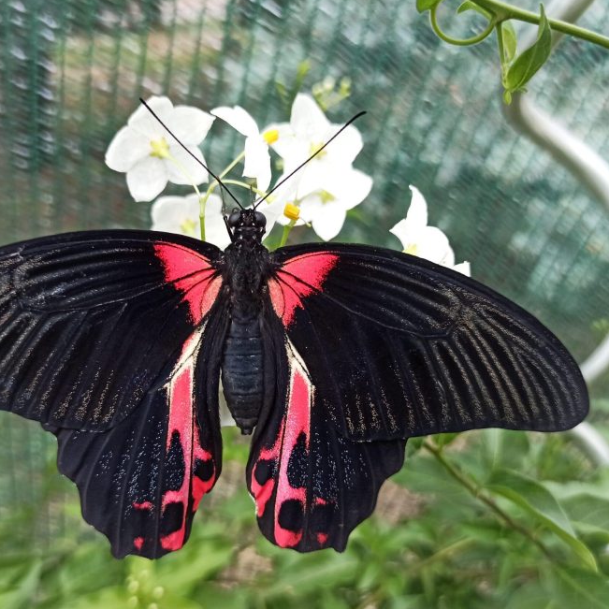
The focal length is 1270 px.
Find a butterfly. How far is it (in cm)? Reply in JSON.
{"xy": [207, 330], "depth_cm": 23.1}
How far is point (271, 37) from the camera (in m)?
0.321
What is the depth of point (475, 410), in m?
0.208
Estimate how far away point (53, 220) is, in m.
0.348
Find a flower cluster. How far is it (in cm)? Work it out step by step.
Position in the image: (259, 168)
Edges: (110, 143), (467, 264)
Apparent span = √((467 − 110)² + (264 − 143)²) = 377 px
Physical span ≈ 6.7 cm
Depth = focal length × physical span / apparent span = 1270 × 6.7 / 377 = 22.6 cm
